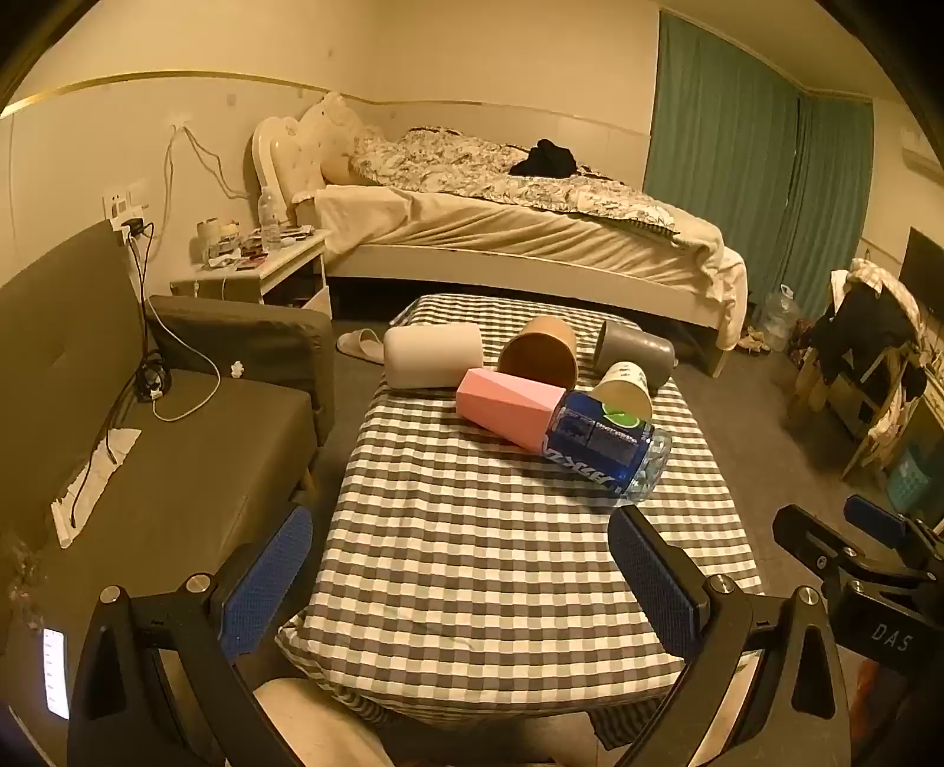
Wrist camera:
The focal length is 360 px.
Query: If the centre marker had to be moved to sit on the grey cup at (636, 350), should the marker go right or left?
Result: Right
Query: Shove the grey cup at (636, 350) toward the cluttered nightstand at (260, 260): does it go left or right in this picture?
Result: Left
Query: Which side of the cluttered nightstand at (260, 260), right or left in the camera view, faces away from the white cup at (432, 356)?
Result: Left
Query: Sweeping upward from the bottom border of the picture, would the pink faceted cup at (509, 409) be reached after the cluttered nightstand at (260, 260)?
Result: No
